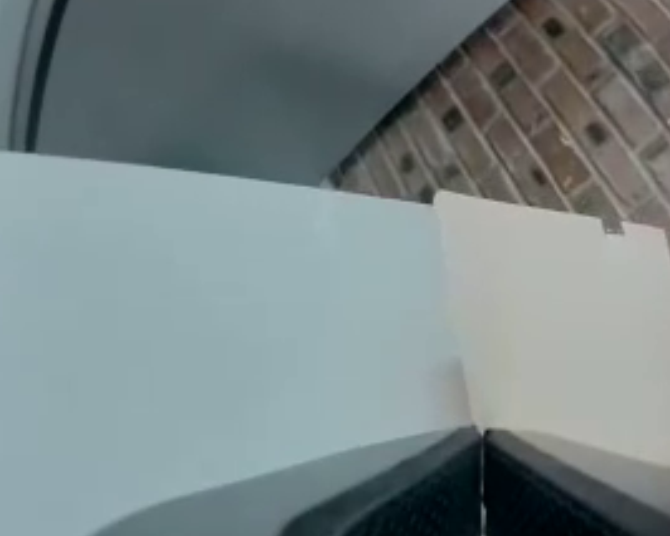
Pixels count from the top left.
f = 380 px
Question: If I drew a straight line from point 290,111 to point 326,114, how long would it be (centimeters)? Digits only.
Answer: 6.0

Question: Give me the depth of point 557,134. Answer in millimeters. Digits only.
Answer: 479

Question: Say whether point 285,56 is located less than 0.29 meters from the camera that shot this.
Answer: nope

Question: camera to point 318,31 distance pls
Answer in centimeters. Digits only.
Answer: 46.0

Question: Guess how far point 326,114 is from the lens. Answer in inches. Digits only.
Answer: 24.3

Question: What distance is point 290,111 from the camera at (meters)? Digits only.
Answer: 0.592

